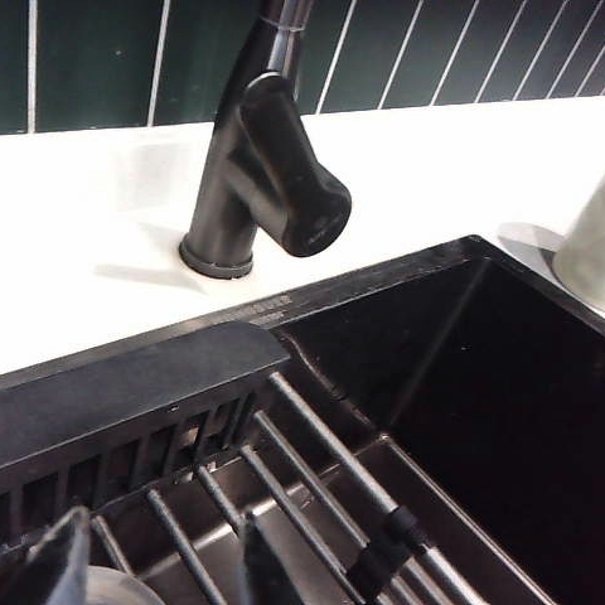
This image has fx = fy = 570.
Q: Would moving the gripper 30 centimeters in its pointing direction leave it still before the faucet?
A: No.
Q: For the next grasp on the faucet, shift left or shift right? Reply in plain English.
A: Right!
